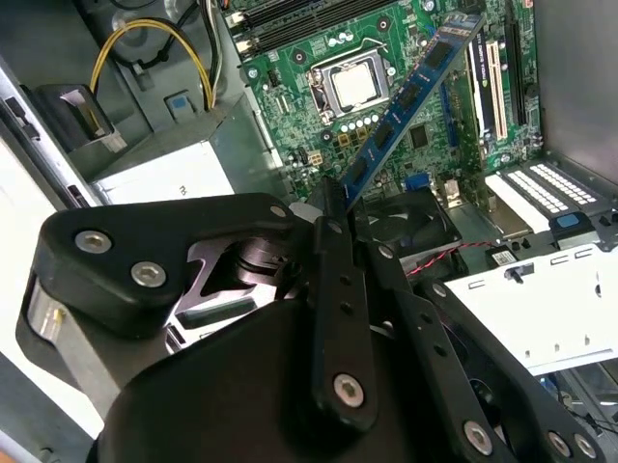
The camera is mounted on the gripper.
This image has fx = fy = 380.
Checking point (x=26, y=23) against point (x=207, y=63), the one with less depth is point (x=26, y=23).
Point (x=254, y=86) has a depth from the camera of 34 centimetres.
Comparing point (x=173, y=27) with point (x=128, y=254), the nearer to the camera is point (x=128, y=254).
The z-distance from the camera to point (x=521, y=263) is 25 centimetres.
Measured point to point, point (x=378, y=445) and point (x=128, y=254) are 6 centimetres apart.
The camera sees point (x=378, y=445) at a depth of 7 centimetres.
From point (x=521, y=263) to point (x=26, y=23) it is 36 centimetres.
